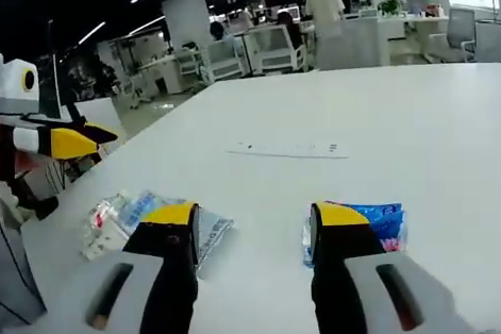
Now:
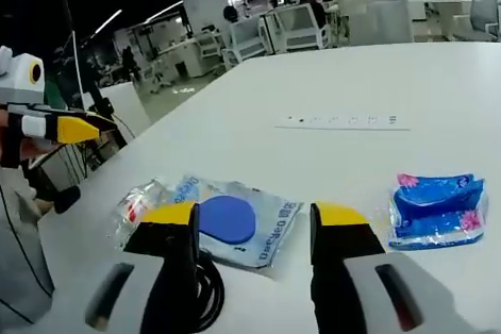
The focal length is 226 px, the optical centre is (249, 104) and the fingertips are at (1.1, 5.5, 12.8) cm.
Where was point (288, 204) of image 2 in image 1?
[221, 220]
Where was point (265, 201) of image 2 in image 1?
[204, 216]
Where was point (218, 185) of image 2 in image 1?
[170, 201]
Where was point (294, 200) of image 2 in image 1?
[225, 217]
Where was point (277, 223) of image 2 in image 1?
[209, 235]
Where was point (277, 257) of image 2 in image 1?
[204, 261]
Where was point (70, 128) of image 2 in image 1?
[65, 141]
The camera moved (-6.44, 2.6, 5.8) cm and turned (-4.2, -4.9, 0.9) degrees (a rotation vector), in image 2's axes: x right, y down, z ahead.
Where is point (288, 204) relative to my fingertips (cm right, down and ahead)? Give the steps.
Match in image 1: (221, 220)
Lens distortion: too large to triangulate
Depth ≈ 26.9 cm
Right of the camera ≈ 5.2 cm
Down from the camera ≈ 13.1 cm
Offset = (right, down, depth) − fingertips = (5.2, 13.1, 26.9) − (1.1, 5.5, 12.8) = (4.1, 7.6, 14.1) cm
Between the fingers? no
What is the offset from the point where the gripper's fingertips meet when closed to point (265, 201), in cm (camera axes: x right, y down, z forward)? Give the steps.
Match in image 1: (204, 216)
Lens distortion: too large to triangulate
Depth ≈ 29.7 cm
Right of the camera ≈ 2.3 cm
Down from the camera ≈ 13.8 cm
Offset = (right, down, depth) − fingertips = (2.3, 13.8, 29.7) − (1.1, 5.5, 12.8) = (1.2, 8.3, 16.9) cm
Between the fingers? no
